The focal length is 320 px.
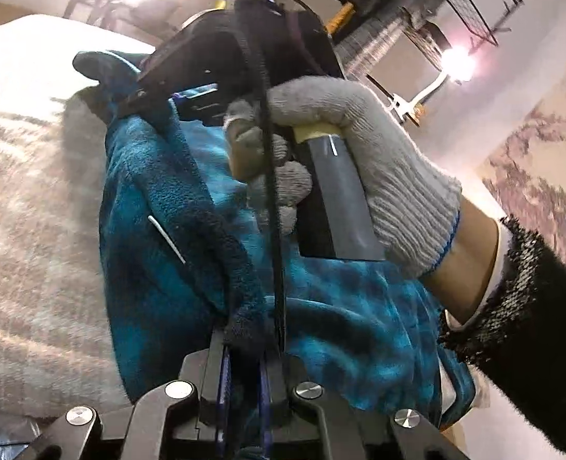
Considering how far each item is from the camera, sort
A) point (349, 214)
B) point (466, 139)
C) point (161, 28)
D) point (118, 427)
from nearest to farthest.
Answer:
1. point (118, 427)
2. point (349, 214)
3. point (161, 28)
4. point (466, 139)

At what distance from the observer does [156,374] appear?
0.123m

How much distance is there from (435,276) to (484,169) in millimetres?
1635

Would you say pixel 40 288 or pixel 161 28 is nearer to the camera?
pixel 40 288

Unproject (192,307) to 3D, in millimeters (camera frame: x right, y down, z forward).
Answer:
(-36, 31, 121)

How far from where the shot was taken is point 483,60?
155.3 cm

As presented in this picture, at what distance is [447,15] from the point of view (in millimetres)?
1331

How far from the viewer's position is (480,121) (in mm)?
1509

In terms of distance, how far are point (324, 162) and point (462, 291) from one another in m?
0.103

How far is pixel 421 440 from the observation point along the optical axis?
0.056m

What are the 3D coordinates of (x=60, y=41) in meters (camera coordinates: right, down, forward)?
(-0.375, -0.346, 0.386)

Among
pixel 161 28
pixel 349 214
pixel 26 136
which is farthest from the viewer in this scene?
pixel 161 28

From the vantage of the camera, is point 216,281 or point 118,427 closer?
point 118,427

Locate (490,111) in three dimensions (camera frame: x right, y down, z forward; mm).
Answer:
(1215, -683, 1457)

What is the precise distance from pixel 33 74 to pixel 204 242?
1.346 ft

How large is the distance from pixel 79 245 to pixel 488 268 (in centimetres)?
26.8

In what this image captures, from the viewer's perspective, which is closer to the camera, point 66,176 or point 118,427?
point 118,427

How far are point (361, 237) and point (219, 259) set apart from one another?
0.067 m

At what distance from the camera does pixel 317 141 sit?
14.7 cm

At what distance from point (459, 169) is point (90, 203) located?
5.885 feet

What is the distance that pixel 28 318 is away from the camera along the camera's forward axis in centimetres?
14.3

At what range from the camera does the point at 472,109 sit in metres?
1.586

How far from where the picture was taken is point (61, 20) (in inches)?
17.46
